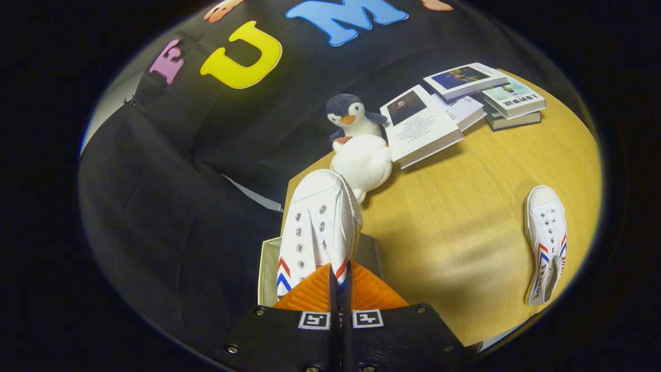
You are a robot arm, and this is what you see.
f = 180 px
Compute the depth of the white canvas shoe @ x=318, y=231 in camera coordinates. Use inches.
6.1
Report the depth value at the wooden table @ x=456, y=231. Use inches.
10.3
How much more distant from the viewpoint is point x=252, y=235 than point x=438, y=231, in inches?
22.9
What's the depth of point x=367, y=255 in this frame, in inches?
12.3
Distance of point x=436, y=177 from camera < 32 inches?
Yes
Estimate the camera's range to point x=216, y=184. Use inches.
33.1
